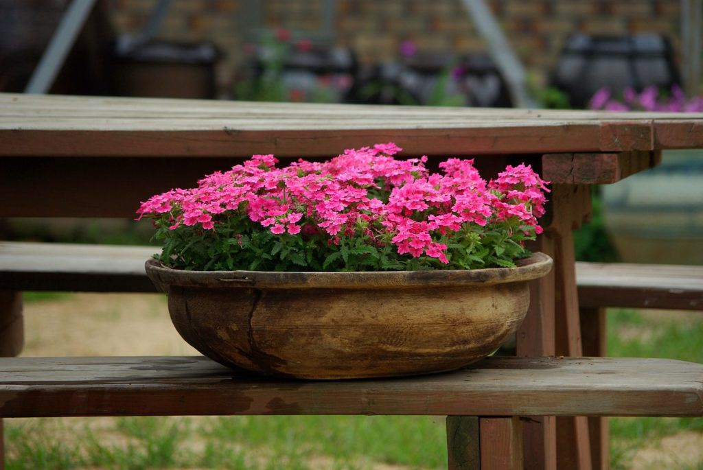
**Range to the potted flowering plant near (349, 264), in feet? Leave out the unit.**
5.8

**What's the depth of the weathered wood bowl near (349, 318) in this frame, in feet? Leave out the unit.**
5.7

**What is the Euclidean distance between the pink flower cluster near (359, 200) and the potted flowering plant near (349, 264), in feet? Leave out the unit.**
0.3

**What's the camera depth reading for the pink flower cluster near (359, 200), in feet? Leave out the unit.**
5.9

**What's the camera depth reading for the surface at (343, 165), in feet? Leave out the unit.**
6.1

